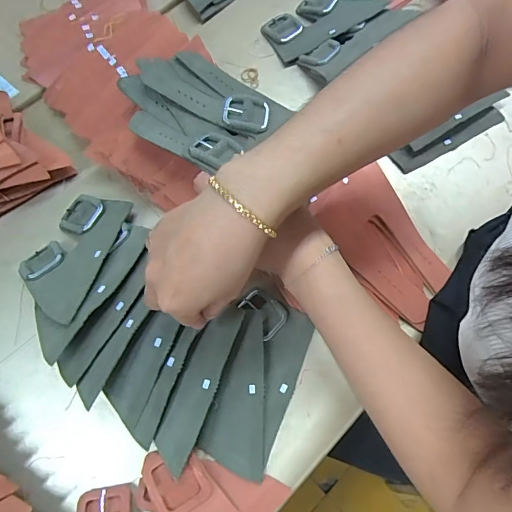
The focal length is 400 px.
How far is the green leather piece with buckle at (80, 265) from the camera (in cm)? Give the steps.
Endpoints: (120, 200), (53, 320)
Physical size ~ 13.9 cm
Apparent size = sqrt((120 - 53)**2 + (320 - 200)**2) = 137 px
Depth = focal length * physical size / apparent size = 400 * 13.9 / 137 = 40.6 cm
